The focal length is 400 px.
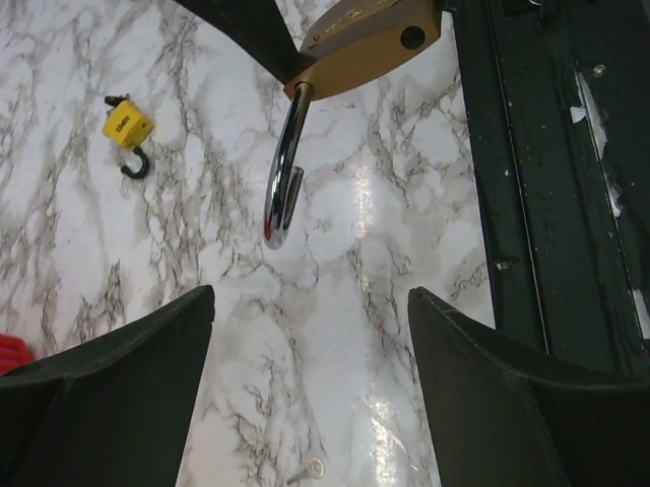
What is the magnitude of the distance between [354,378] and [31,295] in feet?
1.28

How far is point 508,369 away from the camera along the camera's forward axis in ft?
0.24

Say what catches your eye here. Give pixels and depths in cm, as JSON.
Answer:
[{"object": "small key", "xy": [310, 469], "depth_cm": 32.2}, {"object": "yellow padlock", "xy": [127, 124], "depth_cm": 45.1}]

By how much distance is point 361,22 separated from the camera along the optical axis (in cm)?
15.1

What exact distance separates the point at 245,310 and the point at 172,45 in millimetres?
366

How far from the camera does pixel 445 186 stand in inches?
13.99

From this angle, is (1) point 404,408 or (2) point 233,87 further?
(2) point 233,87

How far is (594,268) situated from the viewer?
305 mm

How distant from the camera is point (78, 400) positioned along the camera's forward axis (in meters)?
0.07

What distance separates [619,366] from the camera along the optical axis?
28.3 cm

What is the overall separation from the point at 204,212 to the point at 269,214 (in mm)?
291

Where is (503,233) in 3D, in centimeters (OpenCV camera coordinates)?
(14.7, -1.2, 33.3)

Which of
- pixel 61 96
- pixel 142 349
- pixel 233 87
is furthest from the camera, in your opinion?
pixel 61 96

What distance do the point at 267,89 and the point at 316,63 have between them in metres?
0.31

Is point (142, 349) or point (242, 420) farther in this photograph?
point (242, 420)

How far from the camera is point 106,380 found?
0.08m

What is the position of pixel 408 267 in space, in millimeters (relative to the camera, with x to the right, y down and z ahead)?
(70, 16, 345)

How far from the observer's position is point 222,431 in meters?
0.35
